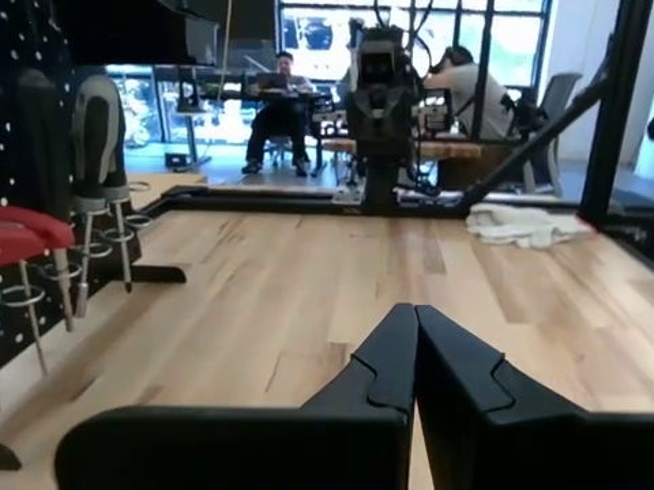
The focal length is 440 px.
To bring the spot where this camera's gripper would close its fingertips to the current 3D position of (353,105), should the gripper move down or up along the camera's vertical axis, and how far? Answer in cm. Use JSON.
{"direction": "up", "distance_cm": 19.0}

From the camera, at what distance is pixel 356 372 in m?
0.070

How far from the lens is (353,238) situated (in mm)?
603

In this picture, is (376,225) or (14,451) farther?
(376,225)

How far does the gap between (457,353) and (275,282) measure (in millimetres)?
414

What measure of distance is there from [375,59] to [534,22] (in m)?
3.646

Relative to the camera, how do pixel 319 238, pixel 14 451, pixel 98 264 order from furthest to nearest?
pixel 319 238
pixel 98 264
pixel 14 451

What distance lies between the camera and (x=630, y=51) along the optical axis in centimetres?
61.1

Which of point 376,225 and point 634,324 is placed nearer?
point 634,324

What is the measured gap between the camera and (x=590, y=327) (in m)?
0.402

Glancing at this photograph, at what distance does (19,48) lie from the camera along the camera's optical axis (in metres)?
0.372

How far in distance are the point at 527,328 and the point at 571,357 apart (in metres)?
0.051

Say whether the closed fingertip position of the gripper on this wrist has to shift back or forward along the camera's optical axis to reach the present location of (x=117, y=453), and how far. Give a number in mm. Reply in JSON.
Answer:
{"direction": "back", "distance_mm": 70}

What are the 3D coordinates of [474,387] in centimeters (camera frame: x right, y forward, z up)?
(2.2, 6.3, -2.1)

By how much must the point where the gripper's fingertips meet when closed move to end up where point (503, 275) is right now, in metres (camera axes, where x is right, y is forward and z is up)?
(0.189, 0.399, -0.017)

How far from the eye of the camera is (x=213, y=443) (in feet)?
0.119

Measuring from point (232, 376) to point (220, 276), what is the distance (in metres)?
0.178

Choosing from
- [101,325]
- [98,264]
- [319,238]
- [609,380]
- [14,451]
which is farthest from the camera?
[319,238]

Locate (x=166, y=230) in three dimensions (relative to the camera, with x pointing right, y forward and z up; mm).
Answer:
(-219, 634, 20)

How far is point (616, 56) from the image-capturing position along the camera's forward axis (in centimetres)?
62.3

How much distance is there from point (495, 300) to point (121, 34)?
0.456 metres

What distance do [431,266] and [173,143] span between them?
3.696m

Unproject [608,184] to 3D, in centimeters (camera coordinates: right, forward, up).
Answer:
(46.9, 68.8, 10.2)

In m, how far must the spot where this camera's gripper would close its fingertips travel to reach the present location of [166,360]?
0.292

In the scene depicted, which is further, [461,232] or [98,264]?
[461,232]

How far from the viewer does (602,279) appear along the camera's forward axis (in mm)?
500

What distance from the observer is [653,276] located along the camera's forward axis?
0.505 meters
